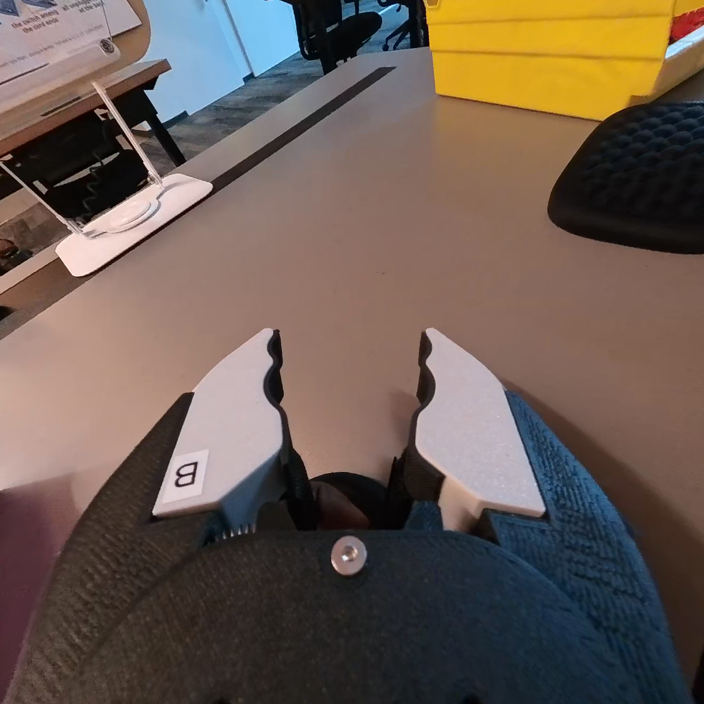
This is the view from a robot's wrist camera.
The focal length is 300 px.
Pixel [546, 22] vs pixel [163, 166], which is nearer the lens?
pixel [546, 22]
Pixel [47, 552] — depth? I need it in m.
0.183 meters
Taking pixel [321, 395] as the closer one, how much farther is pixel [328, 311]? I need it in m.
0.043 meters
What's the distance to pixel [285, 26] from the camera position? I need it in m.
4.064 meters
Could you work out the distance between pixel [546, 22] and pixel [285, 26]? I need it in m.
5.725 meters
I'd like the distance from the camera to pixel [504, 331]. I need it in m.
0.195 meters
